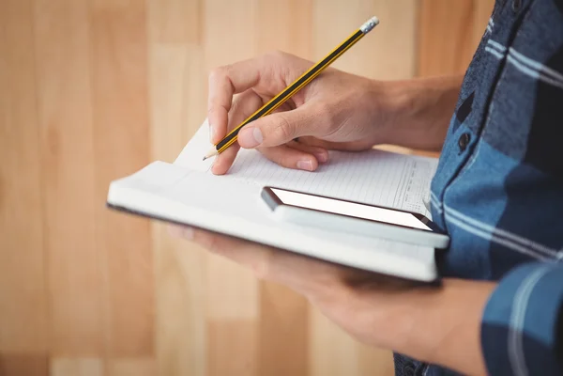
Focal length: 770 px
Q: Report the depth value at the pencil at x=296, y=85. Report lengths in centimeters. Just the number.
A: 56.2
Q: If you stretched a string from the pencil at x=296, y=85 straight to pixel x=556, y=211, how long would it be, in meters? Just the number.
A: 0.221
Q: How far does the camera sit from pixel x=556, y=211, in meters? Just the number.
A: 0.411
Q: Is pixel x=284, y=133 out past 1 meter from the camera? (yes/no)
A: no
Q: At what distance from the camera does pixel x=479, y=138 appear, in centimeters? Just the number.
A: 44.3
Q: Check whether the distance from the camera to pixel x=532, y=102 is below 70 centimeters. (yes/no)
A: yes
